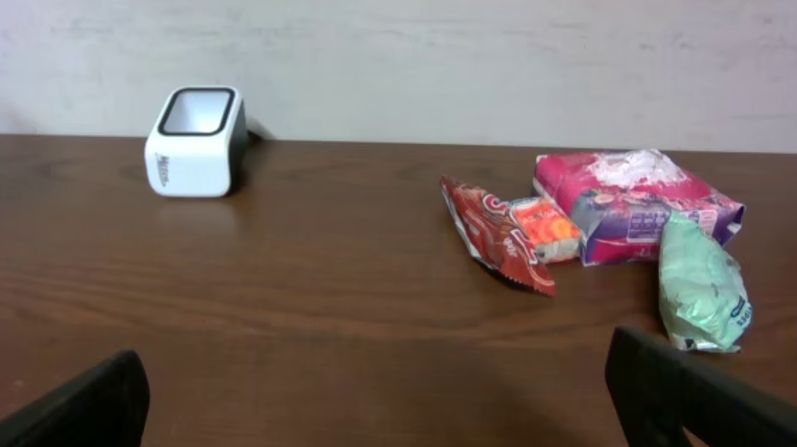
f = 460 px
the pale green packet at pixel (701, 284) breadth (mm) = 53
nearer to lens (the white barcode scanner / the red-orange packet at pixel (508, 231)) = red-orange packet
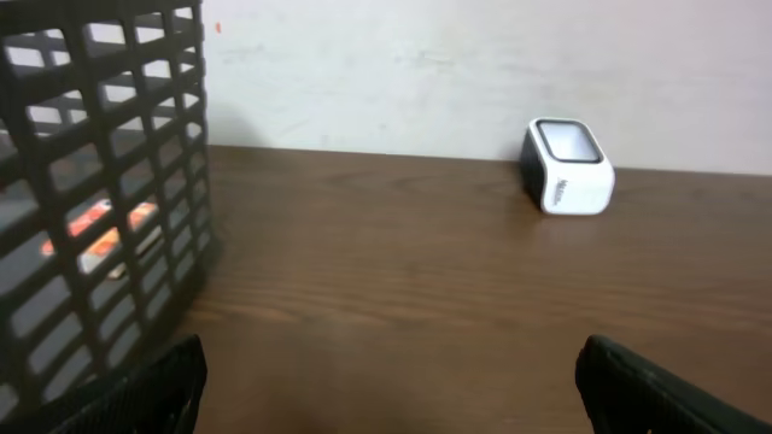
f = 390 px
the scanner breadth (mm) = 120
